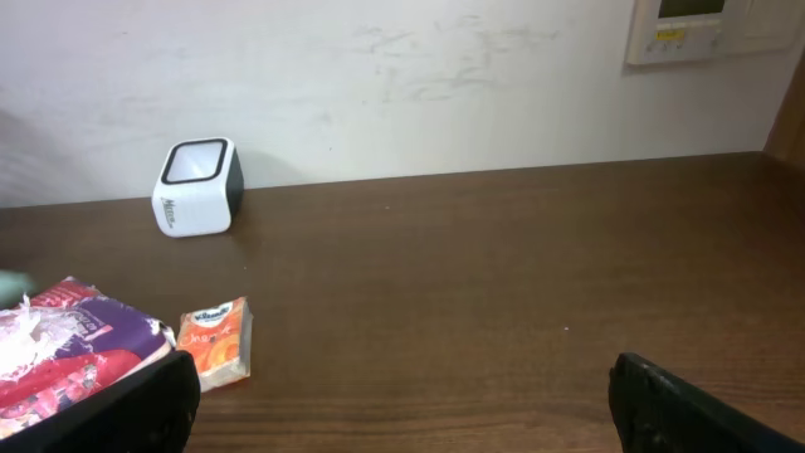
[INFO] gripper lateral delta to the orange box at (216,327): 14.7 centimeters left
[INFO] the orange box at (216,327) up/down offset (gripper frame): 13.9 centimeters down
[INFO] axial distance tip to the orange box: 19.0 centimeters
